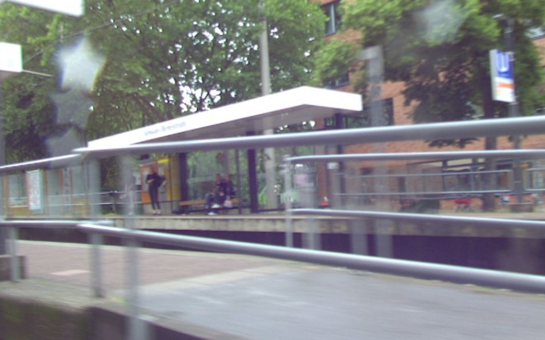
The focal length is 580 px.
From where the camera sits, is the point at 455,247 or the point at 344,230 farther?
the point at 344,230

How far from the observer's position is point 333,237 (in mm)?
14039

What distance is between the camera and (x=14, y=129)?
33.7m

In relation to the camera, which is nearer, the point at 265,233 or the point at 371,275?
the point at 371,275

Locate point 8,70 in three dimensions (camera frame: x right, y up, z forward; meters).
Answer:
(-4.15, 1.52, 9.48)

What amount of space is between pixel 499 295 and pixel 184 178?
14.1 metres

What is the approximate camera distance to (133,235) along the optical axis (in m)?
20.4

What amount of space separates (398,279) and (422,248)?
1.69m

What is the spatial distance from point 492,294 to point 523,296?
448 millimetres

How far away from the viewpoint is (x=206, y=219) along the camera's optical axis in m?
16.3

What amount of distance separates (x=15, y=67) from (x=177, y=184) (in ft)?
38.0

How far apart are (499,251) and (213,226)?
26.0 feet

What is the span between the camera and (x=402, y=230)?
464 inches

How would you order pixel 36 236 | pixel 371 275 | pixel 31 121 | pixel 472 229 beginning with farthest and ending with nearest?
pixel 31 121
pixel 36 236
pixel 371 275
pixel 472 229

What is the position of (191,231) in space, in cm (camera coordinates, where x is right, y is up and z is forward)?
(-247, -185, 1801)

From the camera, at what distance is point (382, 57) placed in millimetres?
4651

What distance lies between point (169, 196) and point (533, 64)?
12.8 m

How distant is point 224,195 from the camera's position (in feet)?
60.8

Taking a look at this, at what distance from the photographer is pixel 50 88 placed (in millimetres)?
27979

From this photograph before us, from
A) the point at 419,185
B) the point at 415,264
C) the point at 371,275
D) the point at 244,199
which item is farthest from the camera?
the point at 244,199

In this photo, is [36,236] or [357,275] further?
[36,236]

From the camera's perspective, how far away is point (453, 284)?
1002 centimetres

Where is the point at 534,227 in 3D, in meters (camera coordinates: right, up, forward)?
(4.56, -0.98, 9.92)
